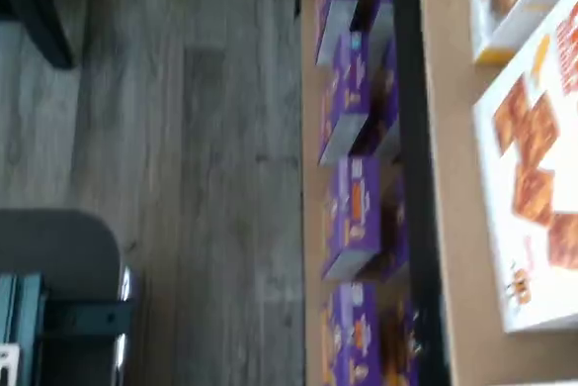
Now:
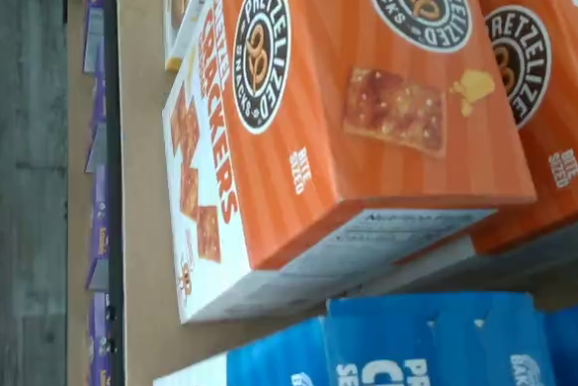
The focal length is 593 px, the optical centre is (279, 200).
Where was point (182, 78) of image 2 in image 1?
[519, 71]
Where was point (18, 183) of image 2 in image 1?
[258, 175]
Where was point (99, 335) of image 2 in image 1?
[347, 325]
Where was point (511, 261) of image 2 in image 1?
out of view
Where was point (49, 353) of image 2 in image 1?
[288, 336]
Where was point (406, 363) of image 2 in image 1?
out of view
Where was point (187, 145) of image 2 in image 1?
[530, 145]
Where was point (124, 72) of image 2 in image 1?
[431, 68]
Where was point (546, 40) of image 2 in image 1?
out of view
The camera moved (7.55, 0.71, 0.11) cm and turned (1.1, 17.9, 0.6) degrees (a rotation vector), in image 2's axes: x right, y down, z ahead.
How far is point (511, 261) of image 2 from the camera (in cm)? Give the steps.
In image 1: out of view, so can't triangulate
Depth ≈ 29.3 cm
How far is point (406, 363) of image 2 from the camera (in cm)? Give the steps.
In image 1: out of view, so can't triangulate
Depth ≈ 14.6 cm
